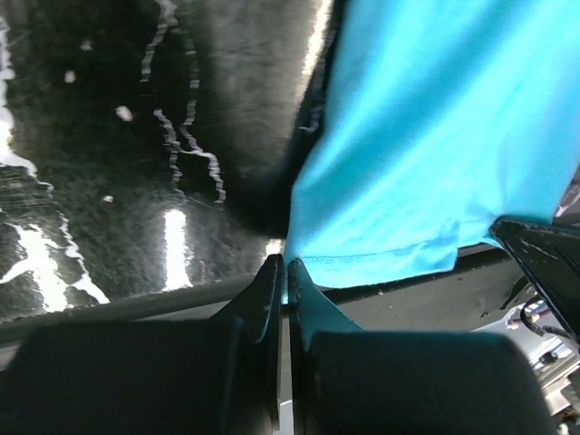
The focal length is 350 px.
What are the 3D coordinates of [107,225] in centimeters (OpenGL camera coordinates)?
(-6.3, -0.1, -12.0)

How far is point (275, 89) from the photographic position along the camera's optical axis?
0.114m

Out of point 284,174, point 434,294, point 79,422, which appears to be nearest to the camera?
point 79,422

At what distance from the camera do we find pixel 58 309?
13.4 centimetres

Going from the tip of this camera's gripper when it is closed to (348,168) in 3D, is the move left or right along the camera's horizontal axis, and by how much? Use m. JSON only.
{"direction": "right", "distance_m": 0.025}

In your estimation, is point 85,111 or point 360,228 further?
point 360,228

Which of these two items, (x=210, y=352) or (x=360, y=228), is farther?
(x=360, y=228)

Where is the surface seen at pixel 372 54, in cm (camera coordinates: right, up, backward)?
(2.7, 5.5, -11.6)

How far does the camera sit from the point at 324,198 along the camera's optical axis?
14.3cm

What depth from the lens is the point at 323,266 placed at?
16.0cm

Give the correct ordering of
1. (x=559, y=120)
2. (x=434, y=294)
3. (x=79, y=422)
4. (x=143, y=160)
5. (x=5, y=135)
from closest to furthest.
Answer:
(x=79, y=422), (x=5, y=135), (x=143, y=160), (x=559, y=120), (x=434, y=294)

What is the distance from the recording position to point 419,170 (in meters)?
0.158

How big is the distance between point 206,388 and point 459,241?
211 mm

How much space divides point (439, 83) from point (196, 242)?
0.114 meters

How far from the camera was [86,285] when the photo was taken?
133 mm

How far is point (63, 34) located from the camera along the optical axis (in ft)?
0.271

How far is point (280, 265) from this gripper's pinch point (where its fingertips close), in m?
0.017

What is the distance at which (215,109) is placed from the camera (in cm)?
11.0

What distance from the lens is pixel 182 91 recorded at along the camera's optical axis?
0.335 ft

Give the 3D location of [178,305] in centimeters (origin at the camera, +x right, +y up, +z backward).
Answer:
(-5.2, -3.9, -16.3)

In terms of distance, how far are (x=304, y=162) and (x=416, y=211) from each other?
6.8cm

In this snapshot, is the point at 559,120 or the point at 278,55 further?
the point at 559,120

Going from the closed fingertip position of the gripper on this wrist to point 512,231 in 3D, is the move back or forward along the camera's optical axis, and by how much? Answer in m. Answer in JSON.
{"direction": "forward", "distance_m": 0.072}

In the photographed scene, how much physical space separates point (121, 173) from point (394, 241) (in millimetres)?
125

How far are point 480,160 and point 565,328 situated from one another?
0.117 m

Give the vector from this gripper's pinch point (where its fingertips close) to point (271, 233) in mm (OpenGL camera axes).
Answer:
(-7, 14, -8)

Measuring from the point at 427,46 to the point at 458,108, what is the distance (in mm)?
32
